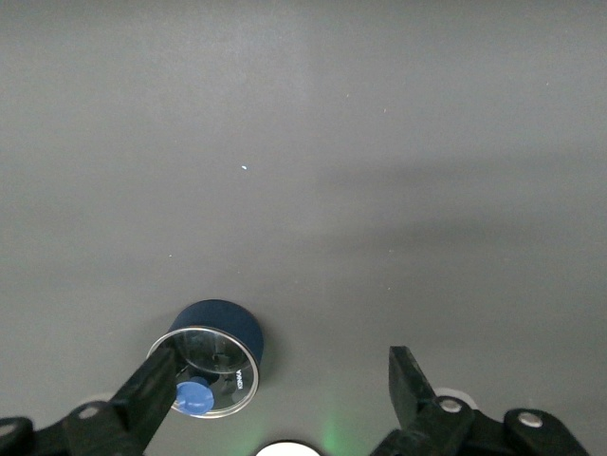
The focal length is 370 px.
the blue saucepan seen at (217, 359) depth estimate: 56.2 centimetres
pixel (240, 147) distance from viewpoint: 51.5 centimetres
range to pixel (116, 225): 56.6 centimetres
